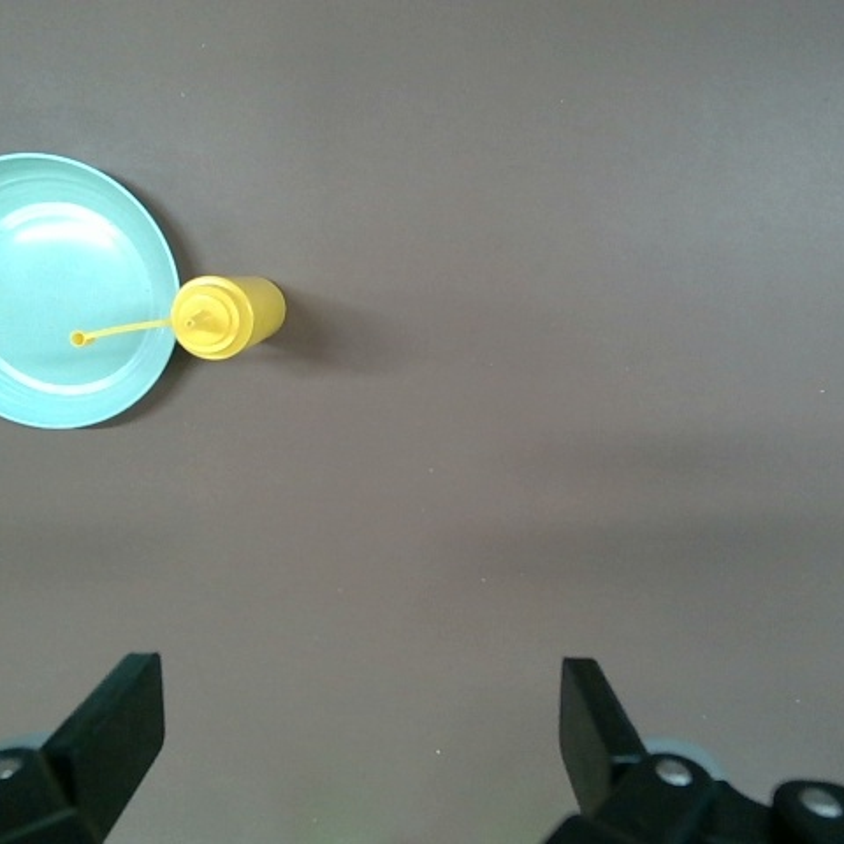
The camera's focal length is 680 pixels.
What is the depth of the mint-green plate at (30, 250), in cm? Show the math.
True size ≈ 19.8 cm
Edges: (29, 425), (53, 157)
Size in the image = √((53 − 29)² + (425 − 157)²) = 269 px
Distance from the camera = focal length × true size ÷ size in the image = 680 × 19.8 ÷ 269 = 50.1 cm
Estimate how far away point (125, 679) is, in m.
0.13
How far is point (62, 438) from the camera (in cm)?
54.4
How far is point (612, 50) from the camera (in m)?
0.49
